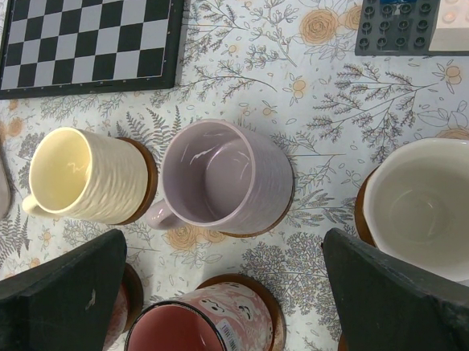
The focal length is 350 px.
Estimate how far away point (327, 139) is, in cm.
34.7
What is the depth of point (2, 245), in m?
0.510
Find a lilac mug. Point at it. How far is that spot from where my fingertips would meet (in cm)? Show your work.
Where the fingertips would meet: pixel (224, 235), depth: about 14.9 cm
Lilac mug: pixel (226, 168), depth: about 38.3 cm
Forward = object depth - fingertip depth = 38.3 - 14.9 = 23.4 cm
Right of the fingertips: about 0.1 cm
Down from the fingertips: about -4.5 cm
Total distance = sqrt(forward^2 + right^2 + down^2) = sqrt(23.4^2 + 0.1^2 + (-4.5)^2) = 23.8 cm
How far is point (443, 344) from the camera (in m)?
0.067
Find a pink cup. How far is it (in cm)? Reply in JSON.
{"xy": [200, 335], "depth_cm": 28.0}
